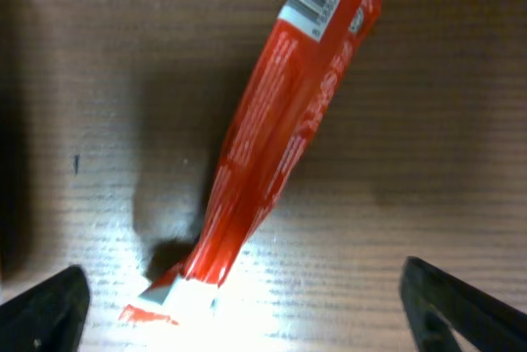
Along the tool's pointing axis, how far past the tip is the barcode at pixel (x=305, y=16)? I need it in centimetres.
2.6 cm
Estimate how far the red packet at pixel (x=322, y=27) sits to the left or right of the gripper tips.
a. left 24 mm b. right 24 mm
b. right 24 mm
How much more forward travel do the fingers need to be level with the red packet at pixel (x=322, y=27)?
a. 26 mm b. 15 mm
a. 26 mm
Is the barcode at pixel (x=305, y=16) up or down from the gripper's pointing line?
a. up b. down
a. up
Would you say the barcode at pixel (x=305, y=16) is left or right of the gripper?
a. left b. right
b. right
